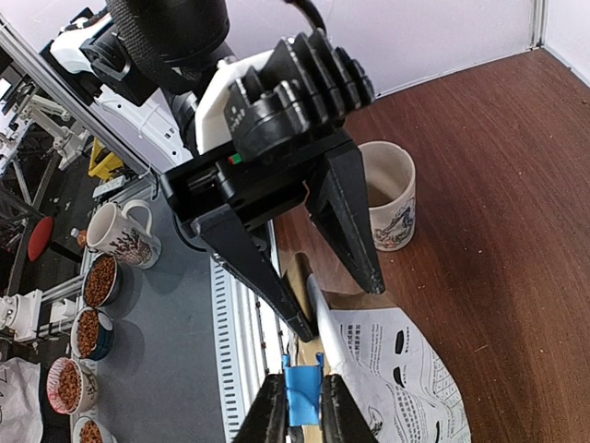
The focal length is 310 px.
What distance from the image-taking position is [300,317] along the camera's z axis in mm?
145

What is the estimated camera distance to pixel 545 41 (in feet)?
1.641

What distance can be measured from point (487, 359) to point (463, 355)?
0.106ft

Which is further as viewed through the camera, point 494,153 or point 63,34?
point 494,153

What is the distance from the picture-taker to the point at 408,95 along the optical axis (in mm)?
563

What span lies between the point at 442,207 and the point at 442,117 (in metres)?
0.189

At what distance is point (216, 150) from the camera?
0.145 meters

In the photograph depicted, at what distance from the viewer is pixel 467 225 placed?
40.2 centimetres

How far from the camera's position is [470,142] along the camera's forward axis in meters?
0.462

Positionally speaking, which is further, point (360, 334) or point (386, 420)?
point (360, 334)

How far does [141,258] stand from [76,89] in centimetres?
34.6

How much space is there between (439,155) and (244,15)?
412 millimetres

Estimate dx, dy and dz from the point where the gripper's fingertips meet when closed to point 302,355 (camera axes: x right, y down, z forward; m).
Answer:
(0.000, 0.014, 0.056)

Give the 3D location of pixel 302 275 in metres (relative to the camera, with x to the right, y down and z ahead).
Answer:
(0.002, 0.030, 0.169)

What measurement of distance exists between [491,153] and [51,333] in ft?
3.507

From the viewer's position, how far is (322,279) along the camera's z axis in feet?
1.473

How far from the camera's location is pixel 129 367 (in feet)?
1.614

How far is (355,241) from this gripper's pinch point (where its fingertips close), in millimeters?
81

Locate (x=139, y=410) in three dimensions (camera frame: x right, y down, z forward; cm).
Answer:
(-28.8, 34.3, 44.0)

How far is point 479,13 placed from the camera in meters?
0.485

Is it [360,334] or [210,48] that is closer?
[210,48]

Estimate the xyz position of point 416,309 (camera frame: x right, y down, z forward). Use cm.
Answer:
(15.2, 11.7, 37.8)

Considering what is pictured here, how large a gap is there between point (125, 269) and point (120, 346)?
175 mm

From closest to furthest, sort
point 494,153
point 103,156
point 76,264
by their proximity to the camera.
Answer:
point 494,153 → point 103,156 → point 76,264

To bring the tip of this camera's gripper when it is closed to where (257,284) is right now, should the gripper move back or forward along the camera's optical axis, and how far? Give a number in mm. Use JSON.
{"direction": "forward", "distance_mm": 46}

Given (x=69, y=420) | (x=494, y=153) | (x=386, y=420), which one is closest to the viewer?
(x=386, y=420)

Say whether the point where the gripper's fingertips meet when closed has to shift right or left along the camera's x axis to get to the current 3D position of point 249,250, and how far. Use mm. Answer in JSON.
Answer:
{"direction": "left", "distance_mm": 24}
